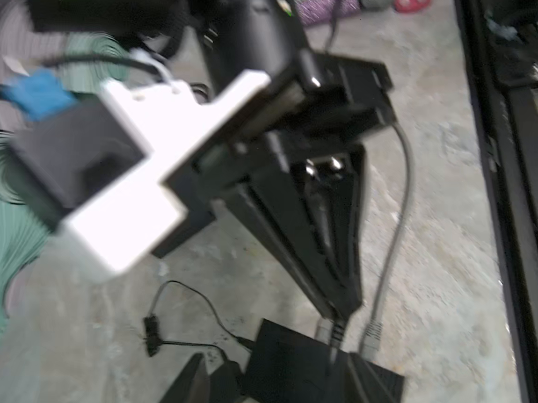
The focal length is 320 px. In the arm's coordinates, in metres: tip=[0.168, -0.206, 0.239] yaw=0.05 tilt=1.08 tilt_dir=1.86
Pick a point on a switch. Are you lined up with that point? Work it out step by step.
Switch: at (287, 368)
Going straight down, the gripper lands at: (382, 387)
Gap right in the picture ~ -0.080 m
Gap up in the picture ~ 0.016 m
Picture right, in the arm's axes = (cos(yaw), sin(yaw)) = (cos(0.05), sin(0.05)) = (0.999, 0.050)
Picture up, in the arm's axes = (-sin(yaw), cos(yaw)) = (-0.050, 0.999)
Move = gap right * picture right + gap up * picture up = -0.080 * (0.999, 0.050) + 0.016 * (-0.050, 0.999) = (-0.081, 0.012) m
Goal = tip + move = (0.168, -0.206) + (-0.081, 0.012) = (0.087, -0.194) m
Distance to move = sqrt((-0.081)**2 + 0.012**2) = 0.082 m
Lined up (within 0.02 m)? 0.082 >= 0.02, so no
